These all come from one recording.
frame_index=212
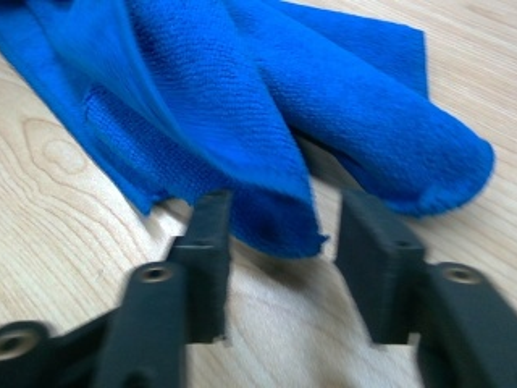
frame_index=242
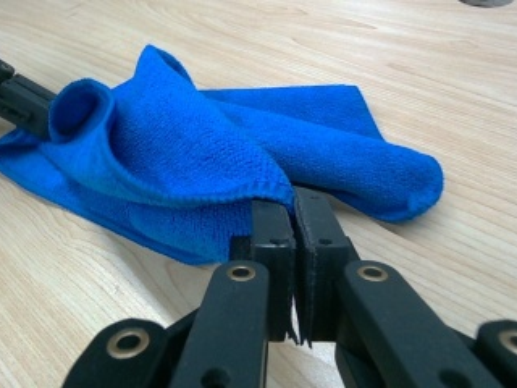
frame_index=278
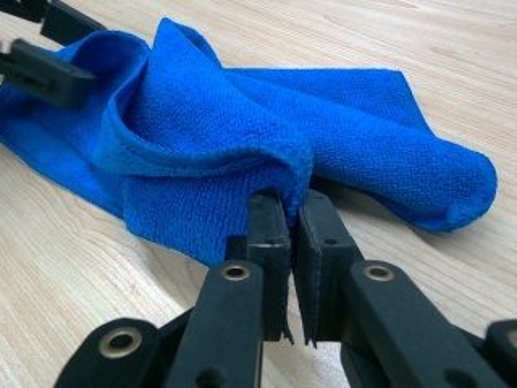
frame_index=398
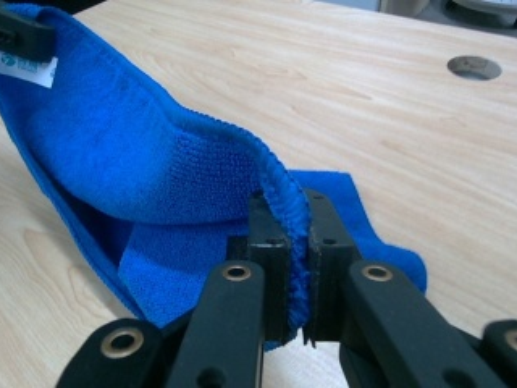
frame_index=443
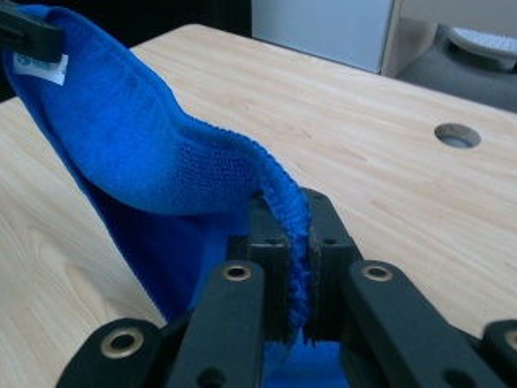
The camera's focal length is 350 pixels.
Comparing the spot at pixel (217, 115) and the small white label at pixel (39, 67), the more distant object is the spot at pixel (217, 115).
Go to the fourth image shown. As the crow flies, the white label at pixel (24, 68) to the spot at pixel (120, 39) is 283 millimeters.
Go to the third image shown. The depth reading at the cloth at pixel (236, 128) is 118 millimeters.
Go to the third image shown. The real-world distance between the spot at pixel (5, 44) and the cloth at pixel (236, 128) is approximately 307 millimeters.
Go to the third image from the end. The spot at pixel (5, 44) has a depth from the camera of 306 millimeters.
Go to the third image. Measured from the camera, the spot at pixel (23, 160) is 208 millimeters away.
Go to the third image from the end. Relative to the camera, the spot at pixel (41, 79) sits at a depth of 179 millimeters.
